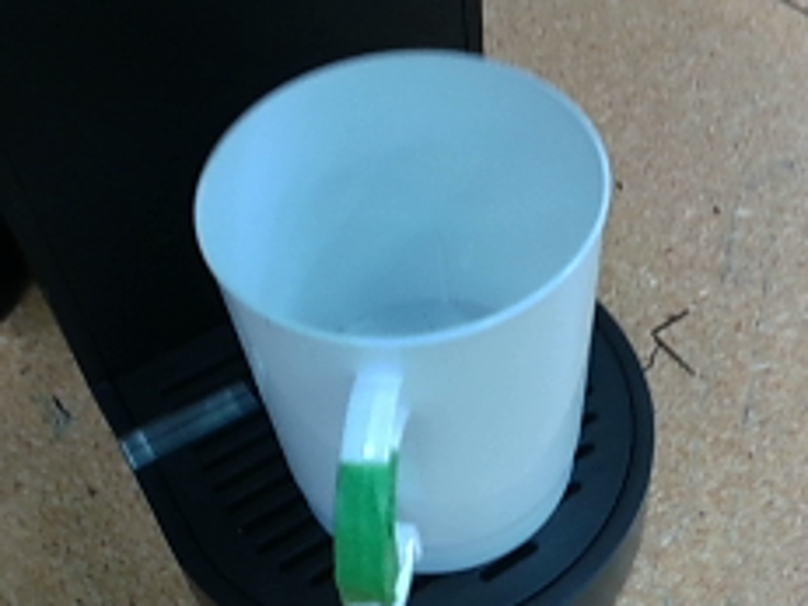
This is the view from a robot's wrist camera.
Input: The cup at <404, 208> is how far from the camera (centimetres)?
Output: 23.7 cm
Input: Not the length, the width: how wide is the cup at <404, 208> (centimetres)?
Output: 6.8 cm
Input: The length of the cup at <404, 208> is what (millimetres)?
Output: 104 mm
